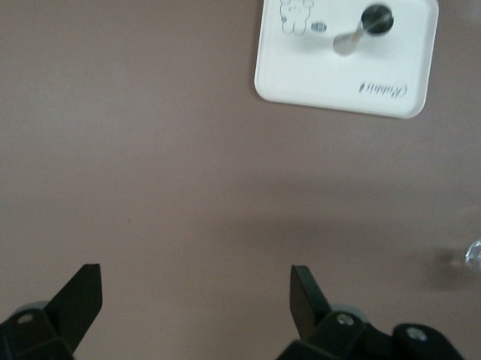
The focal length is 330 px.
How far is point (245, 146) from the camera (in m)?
0.579
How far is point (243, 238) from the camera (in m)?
0.587
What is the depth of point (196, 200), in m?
0.581
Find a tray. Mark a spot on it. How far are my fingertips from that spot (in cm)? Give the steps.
Where the fingertips would meet: at (195, 285), depth ≈ 16.4 cm
Tray: at (314, 76), depth ≈ 57.4 cm
Forward = object depth - fingertip depth = 57.4 - 16.4 = 41.0 cm
Right of the fingertips ≈ 18.4 cm
Down from the fingertips ≈ -21.6 cm
Distance = √(forward² + right² + down²) = √(41.0² + 18.4² + (-21.6)²) = 49.9 cm
